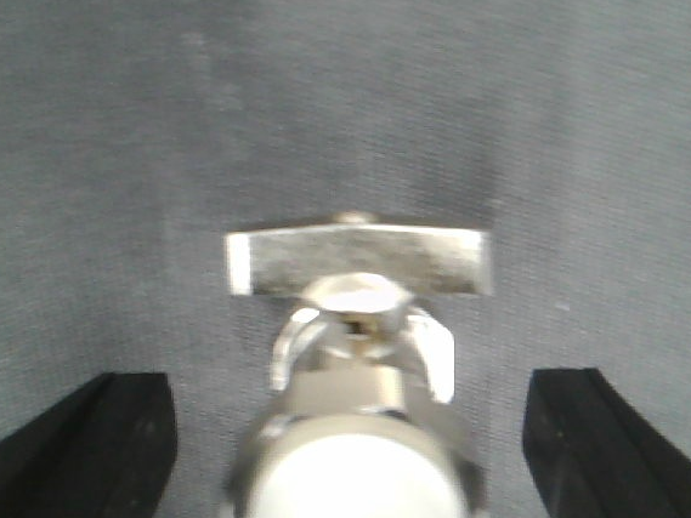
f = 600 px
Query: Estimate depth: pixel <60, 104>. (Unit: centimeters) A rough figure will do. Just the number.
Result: 15
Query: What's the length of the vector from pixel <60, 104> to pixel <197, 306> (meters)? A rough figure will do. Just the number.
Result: 0.06
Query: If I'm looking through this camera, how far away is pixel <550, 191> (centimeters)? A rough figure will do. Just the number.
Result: 15
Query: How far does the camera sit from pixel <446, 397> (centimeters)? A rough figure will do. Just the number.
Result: 17
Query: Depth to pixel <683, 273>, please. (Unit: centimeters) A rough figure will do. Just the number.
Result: 16
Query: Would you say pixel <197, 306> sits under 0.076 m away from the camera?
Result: no
